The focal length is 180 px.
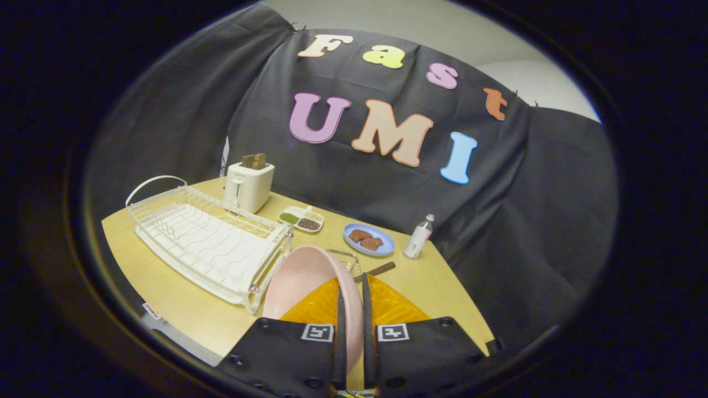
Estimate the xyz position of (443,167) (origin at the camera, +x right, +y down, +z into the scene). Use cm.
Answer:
(43.1, -22.8, 83.9)

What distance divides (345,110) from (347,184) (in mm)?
462

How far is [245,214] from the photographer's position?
0.502m

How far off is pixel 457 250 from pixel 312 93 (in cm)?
129.6

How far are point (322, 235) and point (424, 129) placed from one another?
0.758 metres

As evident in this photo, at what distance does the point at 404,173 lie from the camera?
87.7 centimetres

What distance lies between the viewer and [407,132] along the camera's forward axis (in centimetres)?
82.8

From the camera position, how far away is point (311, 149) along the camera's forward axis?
889 mm

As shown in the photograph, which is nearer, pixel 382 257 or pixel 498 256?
pixel 382 257

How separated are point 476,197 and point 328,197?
2.634ft

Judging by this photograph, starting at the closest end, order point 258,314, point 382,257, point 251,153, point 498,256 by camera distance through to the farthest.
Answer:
1. point 258,314
2. point 382,257
3. point 498,256
4. point 251,153

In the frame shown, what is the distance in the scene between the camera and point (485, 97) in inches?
27.26

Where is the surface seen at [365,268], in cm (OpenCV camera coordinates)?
(1.9, 20.3, 48.3)

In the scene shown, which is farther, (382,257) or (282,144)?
(282,144)

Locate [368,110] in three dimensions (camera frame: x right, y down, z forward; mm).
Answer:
(47, -567, 818)

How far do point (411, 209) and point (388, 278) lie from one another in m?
0.519

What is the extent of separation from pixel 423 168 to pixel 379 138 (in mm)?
280

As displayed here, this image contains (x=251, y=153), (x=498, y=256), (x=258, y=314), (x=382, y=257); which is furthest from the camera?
(x=251, y=153)

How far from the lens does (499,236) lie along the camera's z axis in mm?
748

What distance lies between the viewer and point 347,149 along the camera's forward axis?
0.875 metres

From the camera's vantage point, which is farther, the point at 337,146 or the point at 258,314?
the point at 337,146

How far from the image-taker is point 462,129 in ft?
2.565

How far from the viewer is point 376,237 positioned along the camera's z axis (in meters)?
0.680
